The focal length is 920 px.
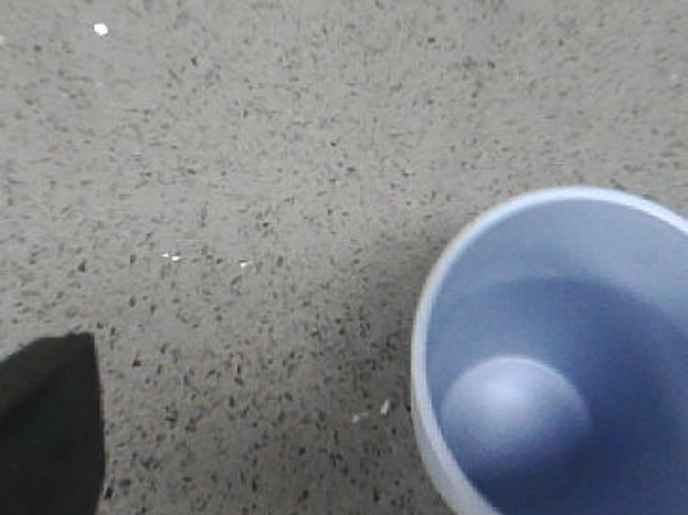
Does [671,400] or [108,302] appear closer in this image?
[671,400]

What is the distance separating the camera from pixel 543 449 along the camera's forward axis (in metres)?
0.289

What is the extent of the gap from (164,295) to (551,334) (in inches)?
4.86

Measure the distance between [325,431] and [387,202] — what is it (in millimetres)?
78

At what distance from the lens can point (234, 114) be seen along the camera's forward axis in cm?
32.7

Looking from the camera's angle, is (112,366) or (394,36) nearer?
(112,366)

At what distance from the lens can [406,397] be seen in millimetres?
295

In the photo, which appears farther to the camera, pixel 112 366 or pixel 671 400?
pixel 112 366

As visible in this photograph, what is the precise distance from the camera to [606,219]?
211 mm

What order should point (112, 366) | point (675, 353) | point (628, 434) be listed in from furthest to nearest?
point (112, 366), point (628, 434), point (675, 353)

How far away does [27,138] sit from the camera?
0.324 metres

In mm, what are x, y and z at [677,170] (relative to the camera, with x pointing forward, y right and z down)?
(319, 118, -30)

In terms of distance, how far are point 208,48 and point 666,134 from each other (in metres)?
0.169

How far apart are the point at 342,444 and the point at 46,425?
0.202 meters

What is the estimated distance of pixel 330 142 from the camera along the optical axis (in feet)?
1.061

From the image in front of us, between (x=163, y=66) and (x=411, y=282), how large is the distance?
119 millimetres

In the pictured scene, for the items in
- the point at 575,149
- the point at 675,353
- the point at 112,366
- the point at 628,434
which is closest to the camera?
the point at 675,353

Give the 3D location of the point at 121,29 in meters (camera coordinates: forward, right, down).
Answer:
(0.338, -0.081, -0.083)

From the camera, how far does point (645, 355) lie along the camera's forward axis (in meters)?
0.245

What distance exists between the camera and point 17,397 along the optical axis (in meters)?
0.090

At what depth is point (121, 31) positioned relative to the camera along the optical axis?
13.30 inches

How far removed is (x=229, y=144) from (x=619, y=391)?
0.153m

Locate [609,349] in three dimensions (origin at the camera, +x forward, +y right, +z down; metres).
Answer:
(0.262, 0.075, 0.026)
